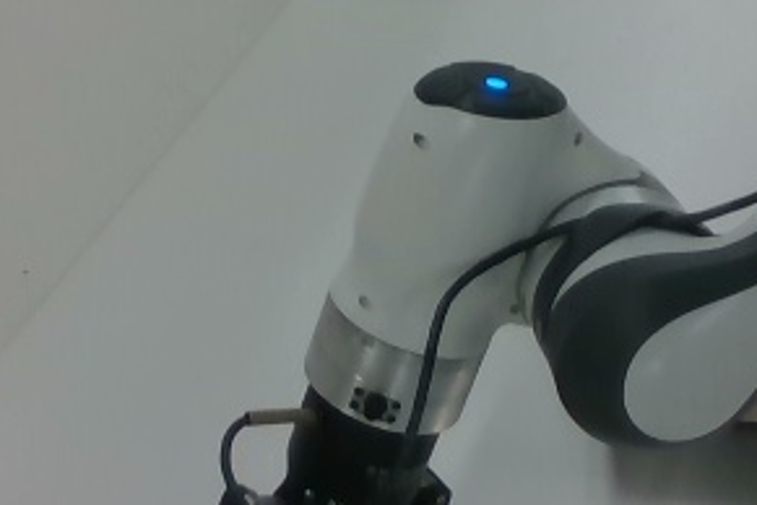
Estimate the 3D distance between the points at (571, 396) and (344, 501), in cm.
15.2
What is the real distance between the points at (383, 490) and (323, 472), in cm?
3.2
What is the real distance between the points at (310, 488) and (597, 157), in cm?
22.5
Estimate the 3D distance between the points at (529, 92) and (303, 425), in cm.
21.3
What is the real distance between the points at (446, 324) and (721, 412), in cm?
13.7
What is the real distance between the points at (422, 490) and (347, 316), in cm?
15.5
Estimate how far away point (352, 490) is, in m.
0.819
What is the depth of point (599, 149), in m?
0.767
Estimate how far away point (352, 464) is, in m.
0.812
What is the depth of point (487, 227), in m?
0.742
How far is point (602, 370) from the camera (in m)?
0.706
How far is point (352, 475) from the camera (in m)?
0.816
